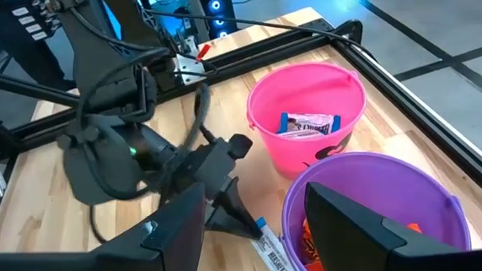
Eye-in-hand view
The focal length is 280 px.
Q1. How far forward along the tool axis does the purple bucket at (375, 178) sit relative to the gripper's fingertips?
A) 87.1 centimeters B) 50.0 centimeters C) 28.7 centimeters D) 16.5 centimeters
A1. D) 16.5 centimeters

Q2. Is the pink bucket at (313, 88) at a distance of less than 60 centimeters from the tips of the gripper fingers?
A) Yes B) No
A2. A) Yes

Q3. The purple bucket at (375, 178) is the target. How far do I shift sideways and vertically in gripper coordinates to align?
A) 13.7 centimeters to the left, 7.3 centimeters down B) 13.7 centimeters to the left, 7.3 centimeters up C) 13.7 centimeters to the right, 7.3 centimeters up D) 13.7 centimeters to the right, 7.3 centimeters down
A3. D) 13.7 centimeters to the right, 7.3 centimeters down

